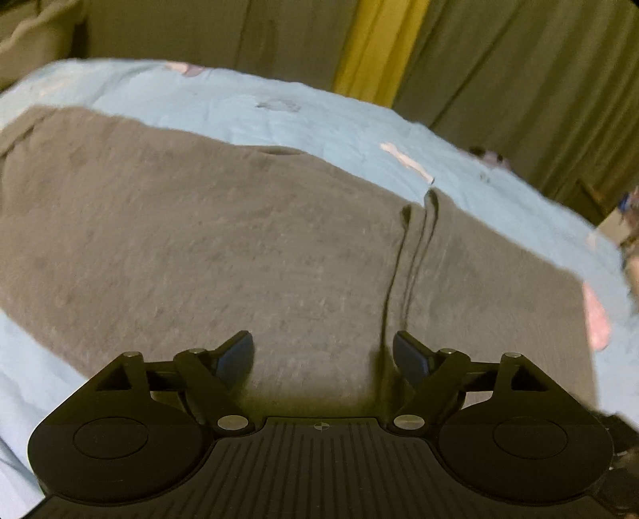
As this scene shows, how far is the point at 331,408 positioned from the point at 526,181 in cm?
146.9

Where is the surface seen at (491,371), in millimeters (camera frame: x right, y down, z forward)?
(56, 35, 85)

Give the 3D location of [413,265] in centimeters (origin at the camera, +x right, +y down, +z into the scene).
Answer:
(7.0, 0.0, 22.8)

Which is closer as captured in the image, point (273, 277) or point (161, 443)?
point (161, 443)

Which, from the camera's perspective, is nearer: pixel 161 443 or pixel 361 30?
pixel 161 443

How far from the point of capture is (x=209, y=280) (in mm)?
184

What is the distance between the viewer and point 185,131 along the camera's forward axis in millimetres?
226

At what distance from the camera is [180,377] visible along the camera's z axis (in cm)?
8.1

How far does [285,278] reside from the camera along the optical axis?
205 mm

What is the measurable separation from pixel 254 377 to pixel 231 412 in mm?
103

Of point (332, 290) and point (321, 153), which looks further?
point (321, 153)

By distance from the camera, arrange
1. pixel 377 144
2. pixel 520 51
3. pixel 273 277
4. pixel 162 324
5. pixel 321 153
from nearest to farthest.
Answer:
pixel 162 324 < pixel 273 277 < pixel 321 153 < pixel 377 144 < pixel 520 51

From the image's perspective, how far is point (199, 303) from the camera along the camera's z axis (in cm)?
17.4

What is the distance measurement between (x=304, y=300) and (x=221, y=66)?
123.5 cm

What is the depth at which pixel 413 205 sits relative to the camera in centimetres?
26.0

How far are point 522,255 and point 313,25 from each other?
1059 mm

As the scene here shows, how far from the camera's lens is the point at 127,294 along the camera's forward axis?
154 millimetres

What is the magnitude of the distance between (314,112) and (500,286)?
0.34 metres

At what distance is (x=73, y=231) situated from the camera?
154 mm

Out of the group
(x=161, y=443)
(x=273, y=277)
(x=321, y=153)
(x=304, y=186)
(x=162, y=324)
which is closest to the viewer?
(x=161, y=443)

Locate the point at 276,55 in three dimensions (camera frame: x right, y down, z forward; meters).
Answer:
(-0.184, -0.814, 0.938)

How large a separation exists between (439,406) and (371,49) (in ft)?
3.74

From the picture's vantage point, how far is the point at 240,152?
23.6 centimetres
